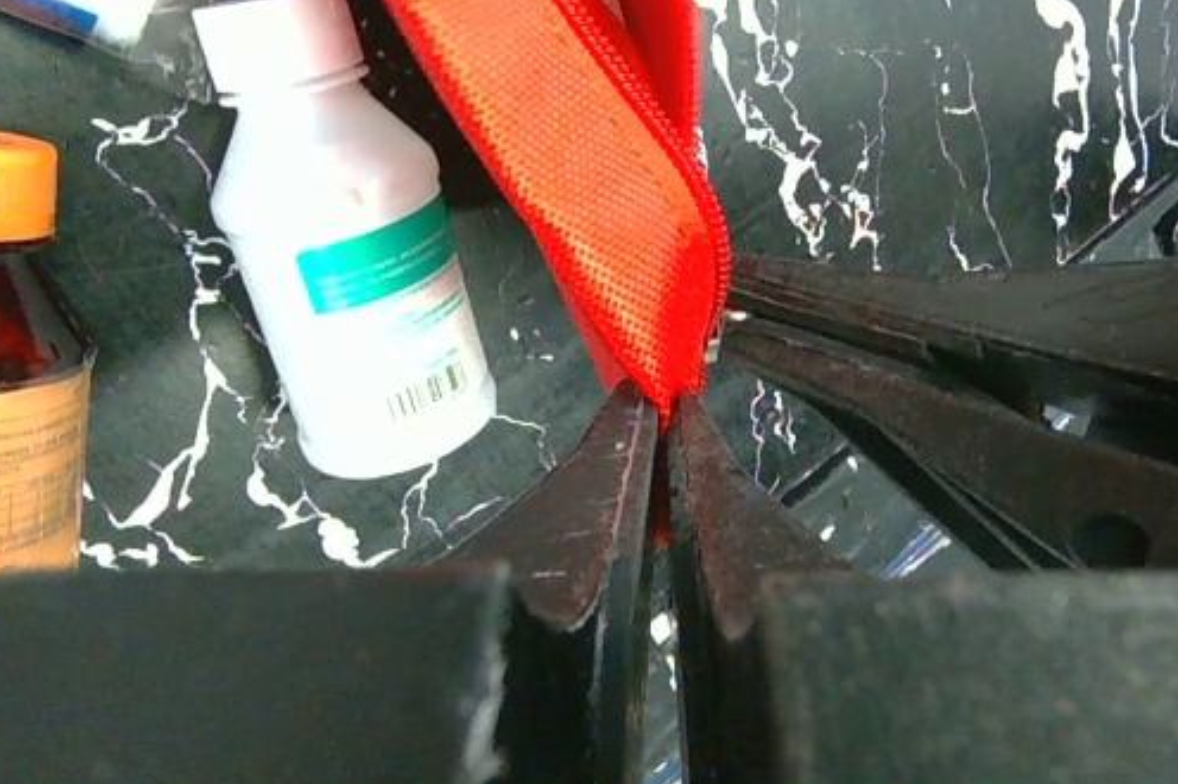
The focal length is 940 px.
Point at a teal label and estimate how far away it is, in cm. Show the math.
Location: (352, 272)
Opposite edges: (308, 289), (449, 233)
Size in pixels = √((449 - 308)² + (289 - 233)²) = 152 px
Real size ≈ 3.1 cm
Depth = focal length · real size / size in pixels = 940 · 3.1 / 152 = 19.2 cm
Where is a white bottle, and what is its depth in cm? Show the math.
Location: (326, 193)
Opposite edges: (237, 257), (442, 205)
Size in pixels = √((442 - 237)² + (257 - 205)²) = 211 px
Real size ≈ 4.1 cm
Depth = focal length · real size / size in pixels = 940 · 4.1 / 211 = 18.3 cm
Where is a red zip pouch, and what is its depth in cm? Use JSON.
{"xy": [575, 93], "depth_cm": 11.7}
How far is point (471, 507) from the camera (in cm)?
26.3
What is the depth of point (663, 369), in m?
0.129
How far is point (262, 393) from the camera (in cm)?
22.2
